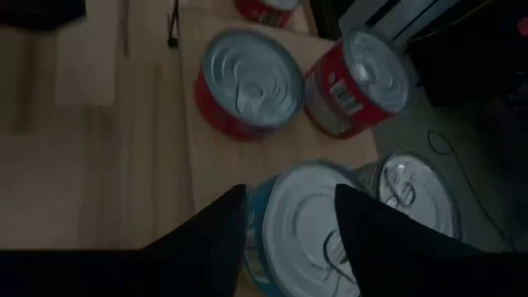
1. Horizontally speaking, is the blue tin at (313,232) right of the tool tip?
yes
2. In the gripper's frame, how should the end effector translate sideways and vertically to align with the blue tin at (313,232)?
Right 17 mm; down 44 mm.
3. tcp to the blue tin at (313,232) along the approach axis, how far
Roughly 33 mm.
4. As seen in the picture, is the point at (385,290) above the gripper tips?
No.
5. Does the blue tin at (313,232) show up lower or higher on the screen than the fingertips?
Lower.
